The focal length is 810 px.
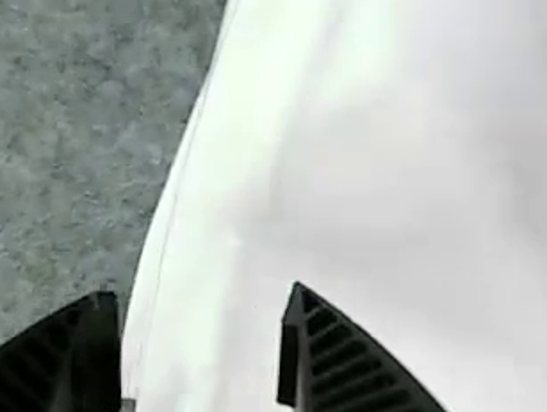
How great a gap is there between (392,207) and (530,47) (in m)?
0.041

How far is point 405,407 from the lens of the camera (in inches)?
4.03

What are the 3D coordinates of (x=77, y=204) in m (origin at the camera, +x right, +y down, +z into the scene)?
(-0.042, 0.000, 0.169)

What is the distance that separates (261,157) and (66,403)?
0.077 m

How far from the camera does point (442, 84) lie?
0.170 metres

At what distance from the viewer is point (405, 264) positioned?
18.4cm

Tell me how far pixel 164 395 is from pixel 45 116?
0.233ft

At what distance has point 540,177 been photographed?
18.0cm

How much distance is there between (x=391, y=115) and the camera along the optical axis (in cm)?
17.1

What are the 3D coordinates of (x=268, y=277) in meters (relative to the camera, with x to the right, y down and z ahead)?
(-0.001, 0.016, 0.181)

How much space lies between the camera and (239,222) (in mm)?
175

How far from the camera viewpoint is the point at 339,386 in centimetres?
10.6

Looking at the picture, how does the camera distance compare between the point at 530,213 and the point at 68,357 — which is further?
the point at 530,213

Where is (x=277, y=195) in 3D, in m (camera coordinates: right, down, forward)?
(0.001, -0.002, 0.174)

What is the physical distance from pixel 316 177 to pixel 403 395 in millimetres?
75

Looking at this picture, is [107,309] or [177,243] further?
[177,243]

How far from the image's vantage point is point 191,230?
175mm

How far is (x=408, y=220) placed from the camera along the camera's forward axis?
18.0 cm

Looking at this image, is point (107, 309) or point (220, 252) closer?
point (107, 309)

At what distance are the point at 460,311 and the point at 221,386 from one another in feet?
0.184

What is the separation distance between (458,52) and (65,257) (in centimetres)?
9.2
